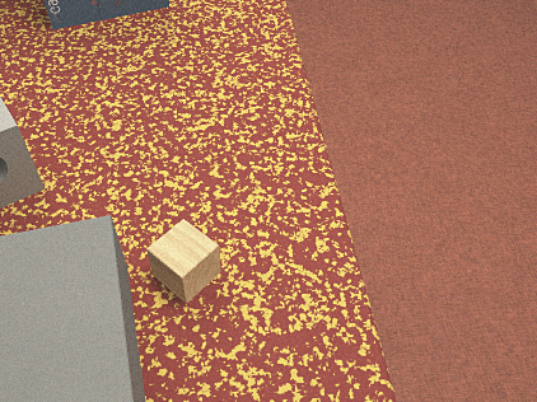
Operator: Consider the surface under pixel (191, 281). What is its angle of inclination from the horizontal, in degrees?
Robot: 90°.
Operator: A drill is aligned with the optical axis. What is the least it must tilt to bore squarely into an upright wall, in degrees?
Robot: 50°.
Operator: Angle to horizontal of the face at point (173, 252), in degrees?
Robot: 0°.
